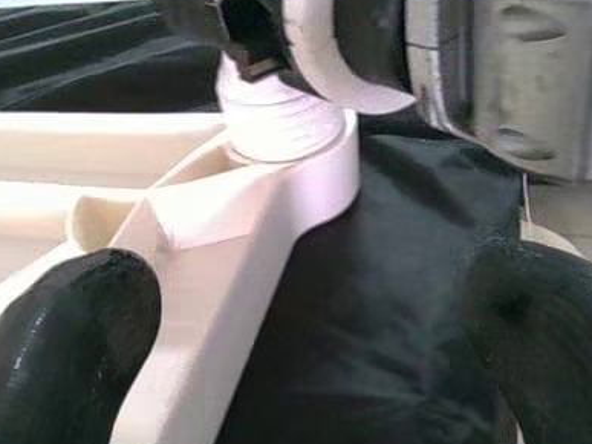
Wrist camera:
How far does the camera sit from point (430, 81)? Approximately 12.4 centimetres
Which is closest to the camera between point (227, 198) and point (441, 95)? Point (441, 95)
distance camera point (57, 427) Approximately 6.2 centimetres
Which of point (0, 11) and point (344, 391) is at the greater distance from the camera? Point (0, 11)
Along the viewing direction, how far away is point (92, 430)? Approximately 7.1 centimetres
Straight-line distance, point (227, 198) to point (430, 81)? Approximately 11.7 centimetres
Please give distance of point (441, 95) from point (92, 430). Approximately 8.9 centimetres
